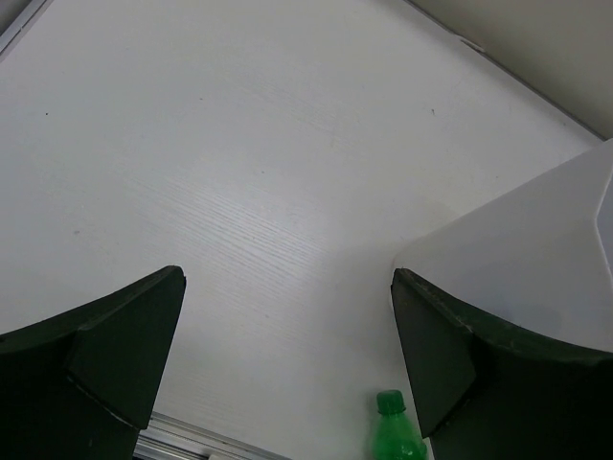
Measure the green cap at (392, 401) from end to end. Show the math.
Real size ≈ 3.0 cm
Opposite edges: (377, 404), (403, 400)
Size in the image = √((403 - 377)² + (404 - 400)²) = 26 px
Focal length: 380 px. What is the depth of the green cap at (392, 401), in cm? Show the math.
Depth = focal length × real size / size in the image = 380 × 3.0 / 26 = 43.8 cm
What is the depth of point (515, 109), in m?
0.65
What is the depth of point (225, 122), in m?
0.47
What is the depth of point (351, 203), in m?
0.51
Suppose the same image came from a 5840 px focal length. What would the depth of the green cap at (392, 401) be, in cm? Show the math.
Depth = focal length × real size / size in the image = 5840 × 3.0 / 26 = 673.8 cm
